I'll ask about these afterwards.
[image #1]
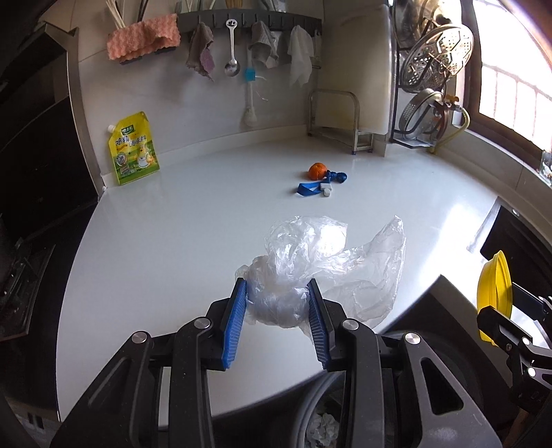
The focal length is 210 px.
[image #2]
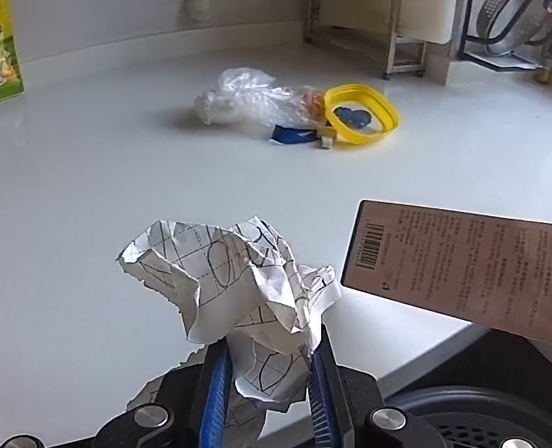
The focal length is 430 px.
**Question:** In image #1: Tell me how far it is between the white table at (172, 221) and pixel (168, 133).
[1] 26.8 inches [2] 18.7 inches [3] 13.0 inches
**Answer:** [3] 13.0 inches

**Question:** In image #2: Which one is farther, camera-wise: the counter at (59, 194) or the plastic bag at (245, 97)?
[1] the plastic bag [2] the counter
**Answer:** [1] the plastic bag

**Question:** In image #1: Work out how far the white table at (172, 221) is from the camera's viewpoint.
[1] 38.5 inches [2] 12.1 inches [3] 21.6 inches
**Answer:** [2] 12.1 inches

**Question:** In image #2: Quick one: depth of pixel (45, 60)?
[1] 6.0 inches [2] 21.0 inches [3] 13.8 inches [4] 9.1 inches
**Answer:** [2] 21.0 inches

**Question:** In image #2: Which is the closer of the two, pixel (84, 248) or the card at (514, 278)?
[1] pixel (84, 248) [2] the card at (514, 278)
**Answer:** [2] the card at (514, 278)

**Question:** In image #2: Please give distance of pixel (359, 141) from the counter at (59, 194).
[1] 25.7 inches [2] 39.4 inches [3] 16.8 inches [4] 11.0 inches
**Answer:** [4] 11.0 inches

